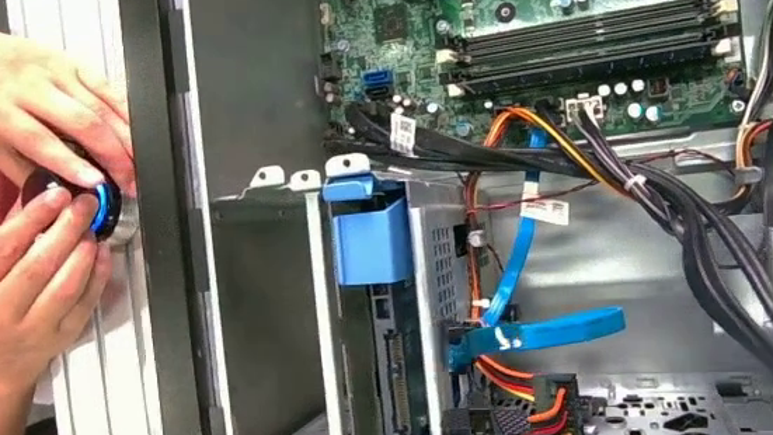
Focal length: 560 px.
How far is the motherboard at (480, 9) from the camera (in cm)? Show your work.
Actual size ≈ 24.2 cm
Endpoints: (320, 9), (738, 9)
Apparent size = 738 − 320 = 418 px
Distance from the camera = focal length × actual size ÷ apparent size = 560 × 24.2 ÷ 418 = 32.4 cm
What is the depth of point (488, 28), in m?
0.330
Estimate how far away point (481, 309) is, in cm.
27.7
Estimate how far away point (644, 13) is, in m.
0.299
